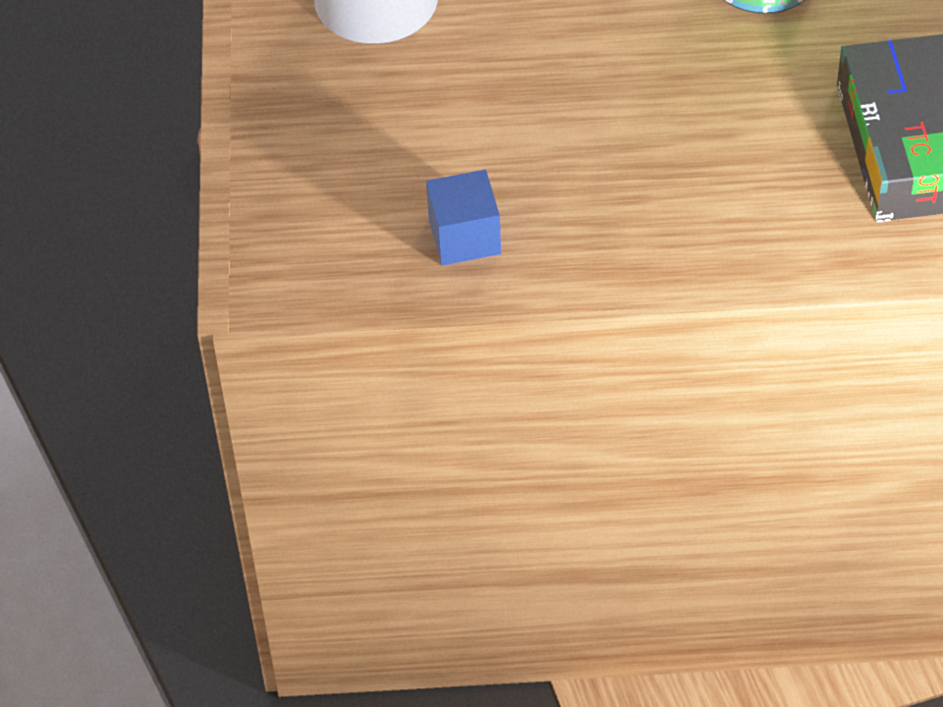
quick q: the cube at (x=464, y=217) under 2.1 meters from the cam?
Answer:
yep
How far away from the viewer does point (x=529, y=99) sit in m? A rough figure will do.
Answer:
1.2 meters
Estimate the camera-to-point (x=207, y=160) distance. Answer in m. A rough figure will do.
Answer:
1.2 meters
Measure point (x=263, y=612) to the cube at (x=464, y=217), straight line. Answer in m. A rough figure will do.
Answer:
0.3 meters
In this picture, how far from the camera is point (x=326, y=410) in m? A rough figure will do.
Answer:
1.2 meters
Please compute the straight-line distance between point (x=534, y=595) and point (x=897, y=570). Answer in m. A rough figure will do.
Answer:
0.2 meters
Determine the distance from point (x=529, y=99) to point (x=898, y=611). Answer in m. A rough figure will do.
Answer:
0.3 meters
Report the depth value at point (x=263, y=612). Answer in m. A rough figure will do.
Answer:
1.4 meters
